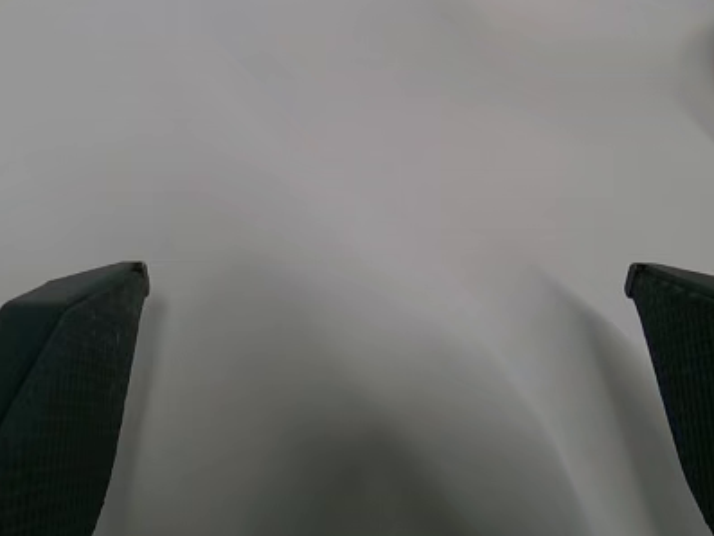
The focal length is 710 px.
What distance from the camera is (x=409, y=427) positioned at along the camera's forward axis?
11.4 centimetres

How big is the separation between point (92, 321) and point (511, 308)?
7.8cm

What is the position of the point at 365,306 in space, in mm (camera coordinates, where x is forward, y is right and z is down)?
(129, 2, 7)

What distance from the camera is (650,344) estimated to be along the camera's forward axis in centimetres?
10.3

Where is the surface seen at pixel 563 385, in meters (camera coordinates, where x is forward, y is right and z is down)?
(0.122, 0.035, 0.020)

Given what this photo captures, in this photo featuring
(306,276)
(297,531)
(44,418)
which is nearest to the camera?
(44,418)

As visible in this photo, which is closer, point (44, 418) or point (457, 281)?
point (44, 418)

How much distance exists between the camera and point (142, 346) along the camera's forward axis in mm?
116

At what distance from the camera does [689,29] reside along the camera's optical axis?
0.752 feet

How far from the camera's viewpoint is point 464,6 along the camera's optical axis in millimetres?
222

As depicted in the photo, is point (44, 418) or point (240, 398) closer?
point (44, 418)

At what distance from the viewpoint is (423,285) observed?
13.4cm

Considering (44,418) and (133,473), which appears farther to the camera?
(133,473)

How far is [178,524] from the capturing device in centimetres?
9.7

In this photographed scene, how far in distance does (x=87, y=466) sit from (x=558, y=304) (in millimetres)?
89

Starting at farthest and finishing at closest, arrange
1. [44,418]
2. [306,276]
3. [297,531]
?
[306,276] → [297,531] → [44,418]

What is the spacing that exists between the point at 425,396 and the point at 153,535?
4.7 centimetres

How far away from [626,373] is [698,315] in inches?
1.48

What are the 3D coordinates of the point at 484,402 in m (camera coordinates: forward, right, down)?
(0.118, 0.021, 0.022)

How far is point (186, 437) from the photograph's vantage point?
0.107 m

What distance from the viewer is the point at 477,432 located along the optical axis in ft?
0.374

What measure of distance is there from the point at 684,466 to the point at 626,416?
27mm

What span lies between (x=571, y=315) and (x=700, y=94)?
0.349 ft
